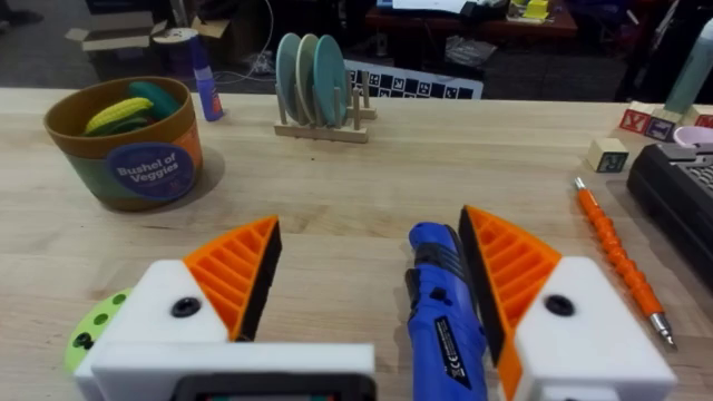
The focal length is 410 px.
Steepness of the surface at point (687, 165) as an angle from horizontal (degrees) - 8°
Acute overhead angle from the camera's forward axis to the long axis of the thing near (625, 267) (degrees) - 2°
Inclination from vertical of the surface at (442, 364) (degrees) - 79°
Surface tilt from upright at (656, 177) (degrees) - 6°
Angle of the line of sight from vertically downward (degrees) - 50°
